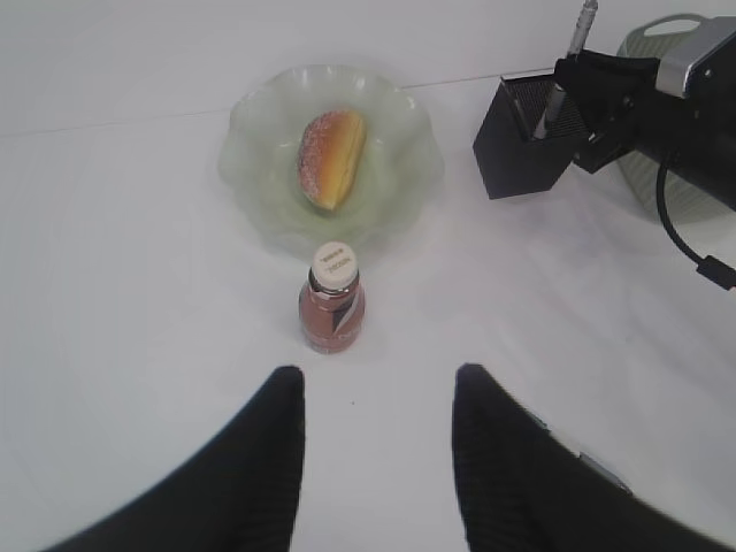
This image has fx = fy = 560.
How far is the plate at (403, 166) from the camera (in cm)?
58.4
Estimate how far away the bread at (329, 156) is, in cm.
58.9
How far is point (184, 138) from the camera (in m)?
0.614
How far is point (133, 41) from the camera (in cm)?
66.0
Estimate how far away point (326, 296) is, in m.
0.411
